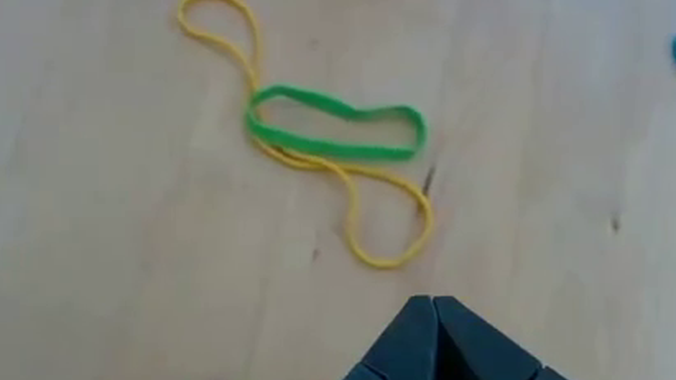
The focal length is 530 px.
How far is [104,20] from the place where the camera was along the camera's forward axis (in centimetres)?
23.0

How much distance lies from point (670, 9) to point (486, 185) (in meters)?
0.160

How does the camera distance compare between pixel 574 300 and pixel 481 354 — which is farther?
pixel 574 300

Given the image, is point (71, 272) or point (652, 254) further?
point (652, 254)

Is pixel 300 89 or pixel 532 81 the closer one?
pixel 300 89

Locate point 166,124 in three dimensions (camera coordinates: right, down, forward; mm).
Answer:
(-67, -26, 217)

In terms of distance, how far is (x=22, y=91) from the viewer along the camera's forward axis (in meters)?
0.213

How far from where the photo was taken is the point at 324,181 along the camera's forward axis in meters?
0.217

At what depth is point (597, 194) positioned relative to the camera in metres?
0.233

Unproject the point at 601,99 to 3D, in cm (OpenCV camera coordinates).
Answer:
(12.7, -4.4, 25.3)

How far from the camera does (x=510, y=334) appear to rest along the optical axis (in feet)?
0.668

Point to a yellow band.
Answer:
(349, 173)

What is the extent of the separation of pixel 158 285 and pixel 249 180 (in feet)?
0.171

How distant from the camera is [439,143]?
0.231 m

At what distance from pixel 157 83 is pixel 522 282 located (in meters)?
0.169

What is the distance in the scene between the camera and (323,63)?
0.238 metres

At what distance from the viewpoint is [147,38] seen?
0.230 metres

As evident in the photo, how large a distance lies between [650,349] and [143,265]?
0.670 feet
